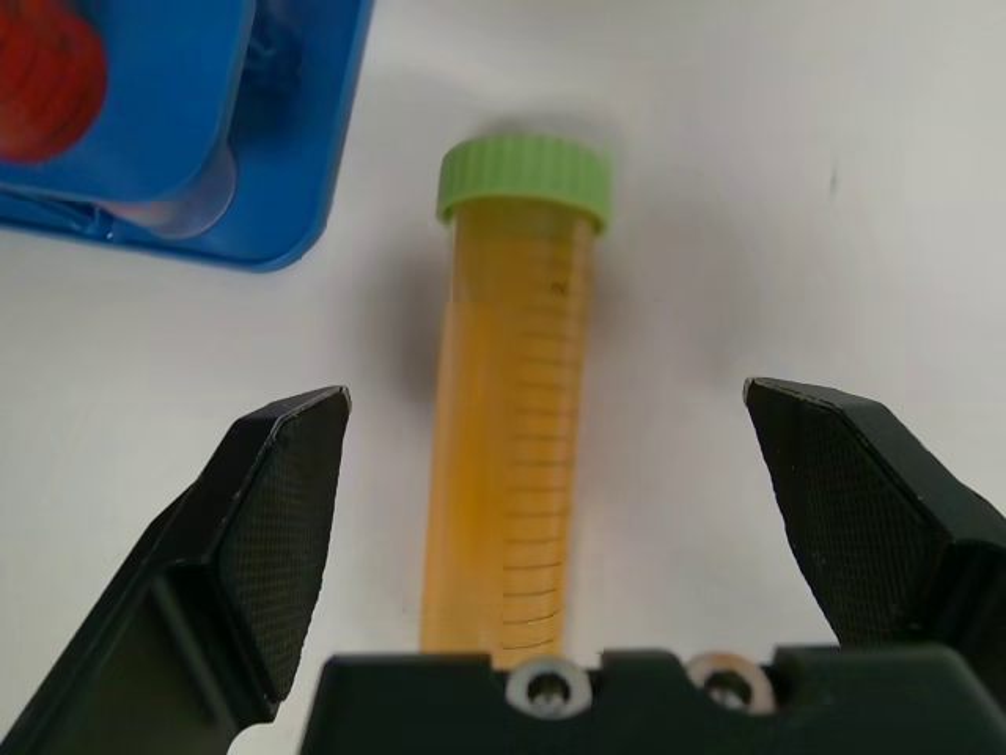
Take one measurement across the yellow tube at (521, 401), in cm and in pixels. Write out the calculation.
Real span ≈ 2.7 cm
Edges: (437, 392), (578, 408)
Apparent span = √((578 - 437)² + (408 - 392)²) = 142 px
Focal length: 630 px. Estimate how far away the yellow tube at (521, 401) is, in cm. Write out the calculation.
Depth = focal length × real span / apparent span = 630 × 2.7 / 142 = 12.0 cm
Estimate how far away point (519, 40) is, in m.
0.143
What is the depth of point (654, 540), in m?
0.130
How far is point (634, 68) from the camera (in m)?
0.139
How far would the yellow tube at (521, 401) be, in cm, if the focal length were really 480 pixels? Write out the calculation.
Depth = focal length × real span / apparent span = 480 × 2.7 / 142 = 9.1 cm
